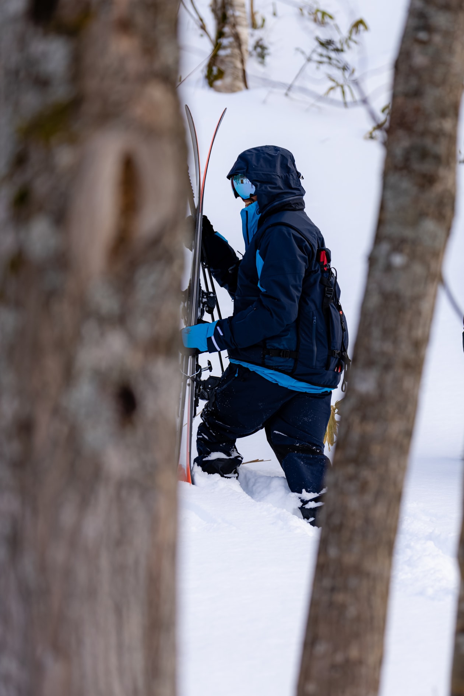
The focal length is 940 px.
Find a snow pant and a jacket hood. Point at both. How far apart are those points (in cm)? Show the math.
Snow pant: pixel (278, 424), depth ≈ 405.9 cm
Jacket hood: pixel (269, 173), depth ≈ 388.8 cm
Offset across the image ≈ 105.1 cm
Depth offset = 405.9 − 388.8 = 17.1 cm
Straight-line distance = √(offset across the image² + depth offset²) = √(105.1² + 17.1²) = 106.5 cm
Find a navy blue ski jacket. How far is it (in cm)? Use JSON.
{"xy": [280, 281], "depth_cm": 372.0}
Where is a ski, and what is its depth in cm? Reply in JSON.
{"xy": [196, 308], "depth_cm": 429.1}
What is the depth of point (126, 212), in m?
1.972
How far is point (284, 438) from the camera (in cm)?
403.0
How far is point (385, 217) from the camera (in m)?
2.167
